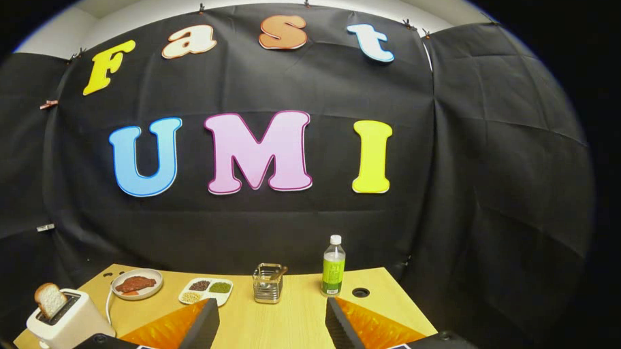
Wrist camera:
Question: What distance is the wooden table at (257, 338) from the camera at?
Answer: ~14.6 in

Question: Camera distance of point (94, 262)?
Answer: ~24.2 in

Question: Can you tell how far point (171, 62) is from the camera?
Answer: ~26.9 in

Question: the depth at the small metal rack at (267, 283)?
Answer: ~21.3 in

Question: Find the real distance, not the image one, between the green-labelled bottle at (332, 265) and point (134, 345).
Answer: ~22.6 in

Question: Could you estimate how far the green-labelled bottle at (332, 265) is from the camera?
Answer: ~22.0 in

